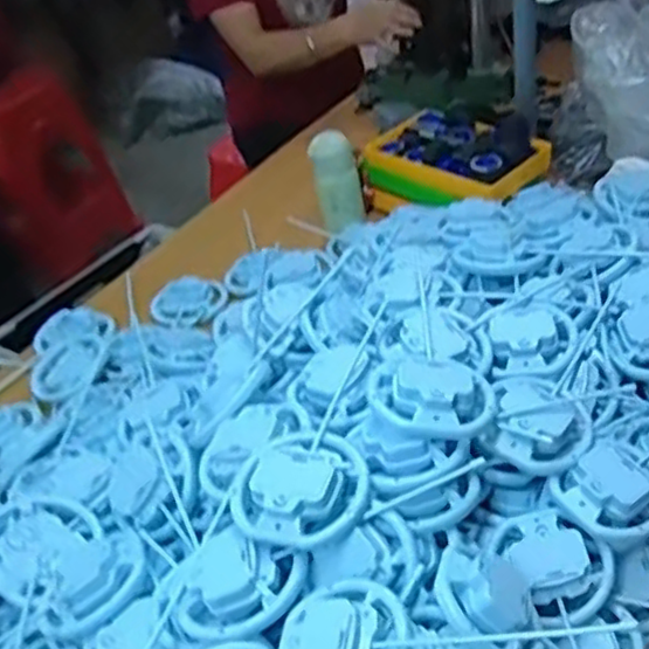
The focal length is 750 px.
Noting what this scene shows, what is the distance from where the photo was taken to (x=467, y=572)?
498 millimetres

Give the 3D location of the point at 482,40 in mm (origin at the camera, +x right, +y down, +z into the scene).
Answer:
(333, -552, 1638)

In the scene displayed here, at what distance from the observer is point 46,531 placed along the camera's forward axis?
731 millimetres

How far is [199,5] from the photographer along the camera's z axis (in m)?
1.999

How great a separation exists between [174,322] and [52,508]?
429mm

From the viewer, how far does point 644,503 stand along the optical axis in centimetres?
56.2

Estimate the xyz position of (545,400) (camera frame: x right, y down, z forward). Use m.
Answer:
(0.191, 0.065, 0.630)

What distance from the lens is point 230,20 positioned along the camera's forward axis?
1.829 m

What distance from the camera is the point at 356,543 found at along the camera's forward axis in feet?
1.791

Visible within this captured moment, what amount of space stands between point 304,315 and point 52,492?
294 millimetres

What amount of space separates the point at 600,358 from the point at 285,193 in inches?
34.26

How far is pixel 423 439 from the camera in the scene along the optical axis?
58.5cm

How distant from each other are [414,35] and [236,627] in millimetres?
1411

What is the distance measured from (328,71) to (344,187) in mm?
850

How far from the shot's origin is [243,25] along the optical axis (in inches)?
72.01

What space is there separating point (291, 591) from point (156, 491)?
209 millimetres

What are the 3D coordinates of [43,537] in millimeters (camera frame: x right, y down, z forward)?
(-252, 201, 725)

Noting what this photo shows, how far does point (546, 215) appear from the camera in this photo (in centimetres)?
90.2
